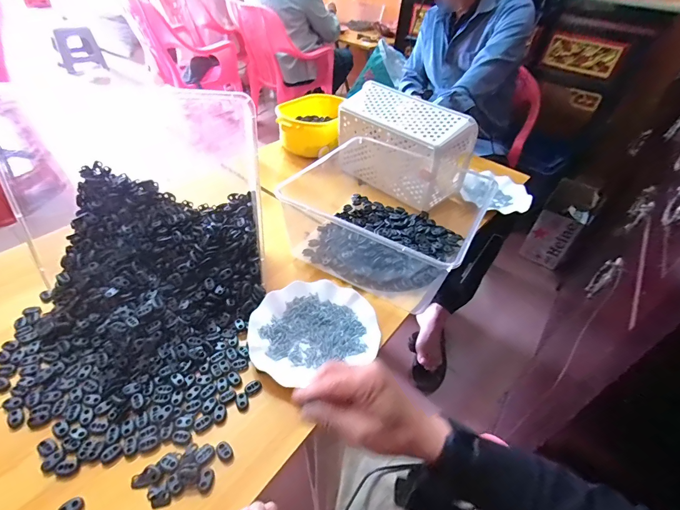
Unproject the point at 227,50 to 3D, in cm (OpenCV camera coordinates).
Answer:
(-60.2, -109.8, 189.3)

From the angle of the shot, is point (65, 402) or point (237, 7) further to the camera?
point (237, 7)

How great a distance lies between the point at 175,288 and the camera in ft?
1.73

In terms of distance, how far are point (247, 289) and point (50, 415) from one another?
0.886 ft

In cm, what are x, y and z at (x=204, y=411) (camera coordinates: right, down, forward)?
(-16.5, 19.0, 42.9)

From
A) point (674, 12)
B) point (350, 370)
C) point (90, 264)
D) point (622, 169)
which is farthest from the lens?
point (622, 169)

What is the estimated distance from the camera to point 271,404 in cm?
44.9

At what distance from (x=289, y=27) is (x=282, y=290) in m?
1.65

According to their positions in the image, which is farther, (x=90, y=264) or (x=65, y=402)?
(x=90, y=264)

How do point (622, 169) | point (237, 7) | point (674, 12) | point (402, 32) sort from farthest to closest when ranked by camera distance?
point (237, 7)
point (402, 32)
point (622, 169)
point (674, 12)

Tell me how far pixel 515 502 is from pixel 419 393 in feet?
2.28

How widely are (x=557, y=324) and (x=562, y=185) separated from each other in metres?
0.70

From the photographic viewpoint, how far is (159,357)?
0.46m

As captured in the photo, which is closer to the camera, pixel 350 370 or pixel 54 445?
pixel 350 370

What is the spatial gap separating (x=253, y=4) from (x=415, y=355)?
1861 mm

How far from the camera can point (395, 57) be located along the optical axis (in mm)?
1609

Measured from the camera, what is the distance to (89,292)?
0.49 meters

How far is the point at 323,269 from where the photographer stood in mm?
612

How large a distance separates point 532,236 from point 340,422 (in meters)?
1.35

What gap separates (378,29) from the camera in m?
2.38

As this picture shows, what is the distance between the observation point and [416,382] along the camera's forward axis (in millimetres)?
1024

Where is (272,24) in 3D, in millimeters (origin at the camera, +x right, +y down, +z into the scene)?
(-326, -1121, 1712)

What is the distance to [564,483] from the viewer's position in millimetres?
333
